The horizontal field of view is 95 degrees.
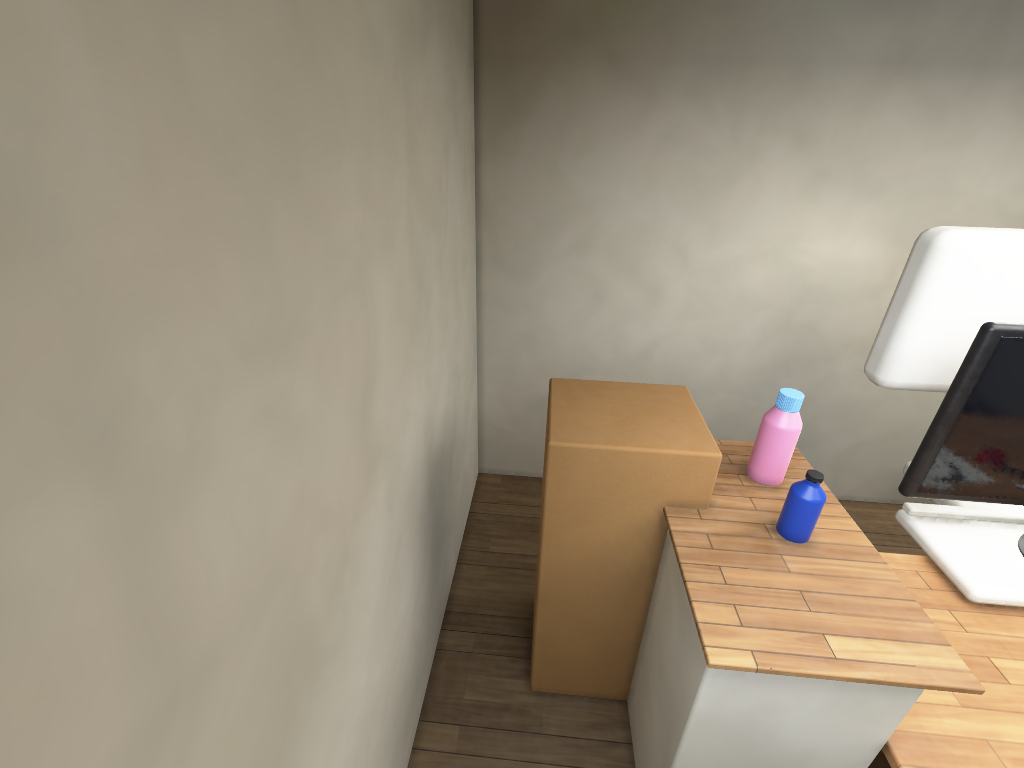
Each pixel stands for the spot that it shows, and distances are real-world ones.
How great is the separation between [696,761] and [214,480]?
147.4 cm

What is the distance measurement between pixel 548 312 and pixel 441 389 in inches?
40.64

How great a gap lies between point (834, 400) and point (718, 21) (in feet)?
6.966

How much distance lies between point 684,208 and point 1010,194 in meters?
1.520

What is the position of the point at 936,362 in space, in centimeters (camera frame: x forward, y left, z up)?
(180.4, -162.9, 8.3)

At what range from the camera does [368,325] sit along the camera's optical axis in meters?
1.104

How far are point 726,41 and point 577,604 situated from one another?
246.4cm

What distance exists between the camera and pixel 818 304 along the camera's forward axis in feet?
8.455

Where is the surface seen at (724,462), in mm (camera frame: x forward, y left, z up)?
(1700, -768, -284)

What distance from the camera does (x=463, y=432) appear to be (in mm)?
2569

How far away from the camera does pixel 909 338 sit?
5.832 feet

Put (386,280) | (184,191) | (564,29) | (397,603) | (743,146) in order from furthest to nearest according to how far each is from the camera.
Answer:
(743,146) → (564,29) → (397,603) → (386,280) → (184,191)

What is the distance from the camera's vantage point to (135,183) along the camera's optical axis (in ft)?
1.536

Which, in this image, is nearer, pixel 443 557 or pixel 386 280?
pixel 386 280

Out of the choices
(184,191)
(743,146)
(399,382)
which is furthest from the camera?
(743,146)

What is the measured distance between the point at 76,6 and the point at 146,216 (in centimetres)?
17.1

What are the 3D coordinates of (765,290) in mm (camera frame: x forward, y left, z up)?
(2567, -1384, 511)

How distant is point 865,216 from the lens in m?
2.359

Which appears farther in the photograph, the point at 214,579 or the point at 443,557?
the point at 443,557

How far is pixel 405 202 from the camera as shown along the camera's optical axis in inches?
52.05

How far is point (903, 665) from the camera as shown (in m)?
1.046

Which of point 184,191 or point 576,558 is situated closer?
point 184,191

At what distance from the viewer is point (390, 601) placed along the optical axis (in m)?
1.413
